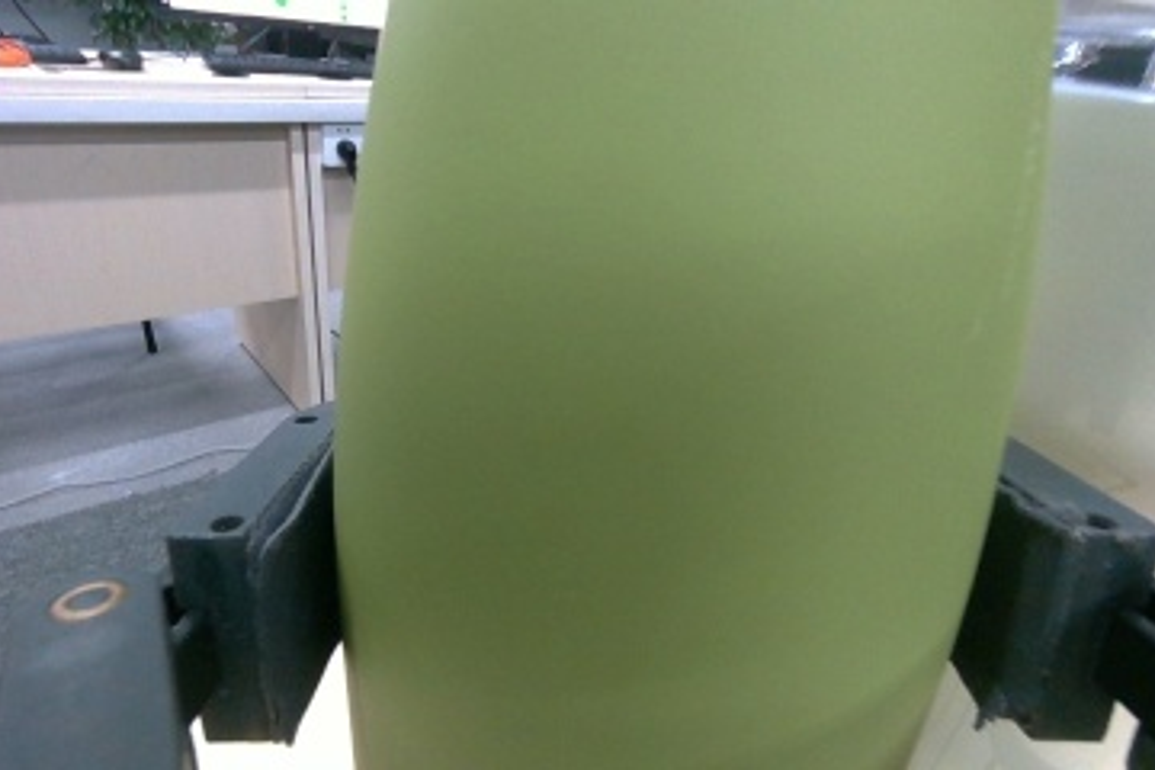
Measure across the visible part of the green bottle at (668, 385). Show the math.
True size ≈ 6.2 cm
Edges: (341, 385), (1012, 385)
Apparent size = 1012 - 341 = 671 px
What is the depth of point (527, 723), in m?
0.066
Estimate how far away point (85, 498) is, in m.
1.334
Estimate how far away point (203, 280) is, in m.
1.343
